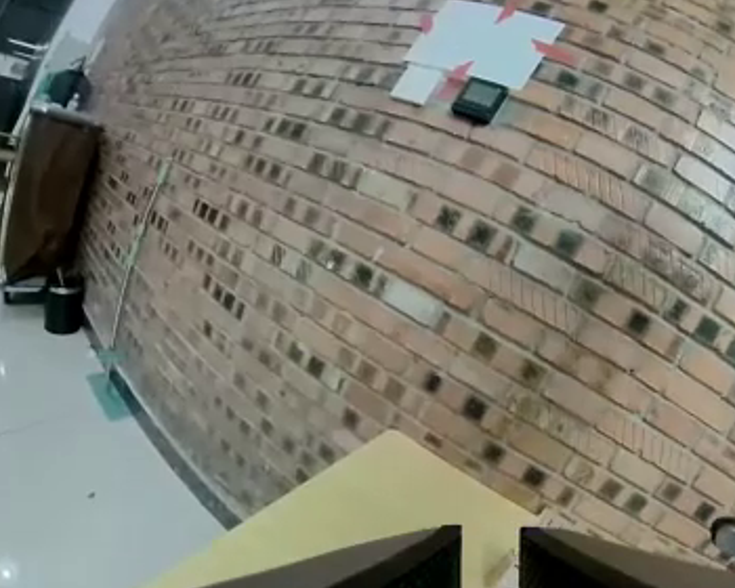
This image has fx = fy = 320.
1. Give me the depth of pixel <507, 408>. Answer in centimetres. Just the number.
52.0
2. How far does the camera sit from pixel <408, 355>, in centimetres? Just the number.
63.5
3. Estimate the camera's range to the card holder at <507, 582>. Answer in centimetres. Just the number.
27.6
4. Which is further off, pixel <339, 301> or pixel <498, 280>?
pixel <339, 301>
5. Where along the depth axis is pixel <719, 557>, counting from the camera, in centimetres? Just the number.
22.0
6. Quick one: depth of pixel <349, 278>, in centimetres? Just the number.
72.2
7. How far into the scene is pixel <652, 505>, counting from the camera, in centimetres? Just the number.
33.9
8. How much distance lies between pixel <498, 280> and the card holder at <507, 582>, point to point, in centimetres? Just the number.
50.1
